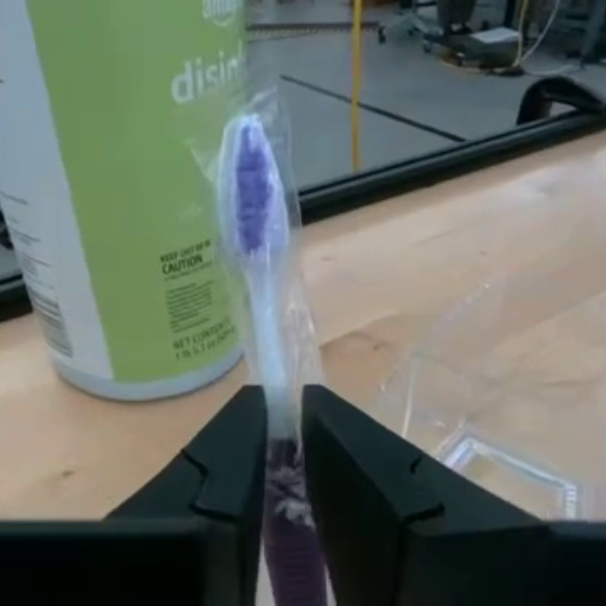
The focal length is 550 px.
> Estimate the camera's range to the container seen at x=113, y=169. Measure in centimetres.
18.6
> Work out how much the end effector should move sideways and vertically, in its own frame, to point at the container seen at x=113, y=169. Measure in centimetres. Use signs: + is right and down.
-4.9, -3.7
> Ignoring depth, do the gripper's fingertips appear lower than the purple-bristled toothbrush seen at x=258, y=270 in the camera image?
yes
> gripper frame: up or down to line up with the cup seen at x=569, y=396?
down
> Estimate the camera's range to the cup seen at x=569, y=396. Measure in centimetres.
24.2
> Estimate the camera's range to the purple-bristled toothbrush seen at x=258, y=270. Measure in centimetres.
10.3
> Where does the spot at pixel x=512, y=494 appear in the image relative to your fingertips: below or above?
below
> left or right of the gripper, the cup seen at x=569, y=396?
right
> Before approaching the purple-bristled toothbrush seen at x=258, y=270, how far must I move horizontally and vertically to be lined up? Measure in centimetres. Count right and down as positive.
-0.4, -2.7
